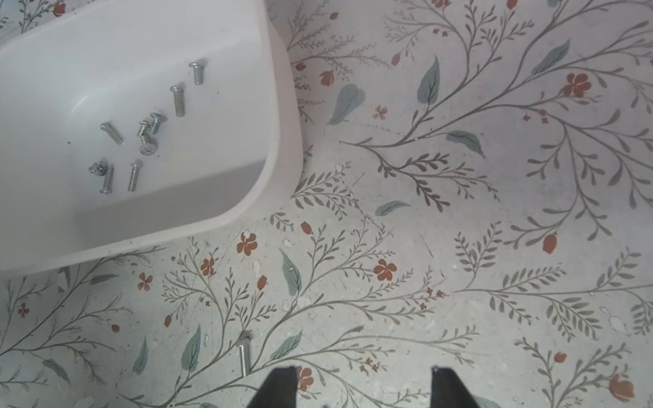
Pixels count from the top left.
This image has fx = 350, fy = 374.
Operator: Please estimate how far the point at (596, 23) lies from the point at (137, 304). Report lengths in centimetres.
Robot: Approx. 37.9 cm
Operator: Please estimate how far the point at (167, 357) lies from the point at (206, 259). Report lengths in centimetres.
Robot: Approx. 7.5 cm
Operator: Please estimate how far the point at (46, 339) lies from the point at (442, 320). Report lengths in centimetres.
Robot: Approx. 32.9 cm
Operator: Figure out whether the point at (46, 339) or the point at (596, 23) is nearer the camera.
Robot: The point at (596, 23)
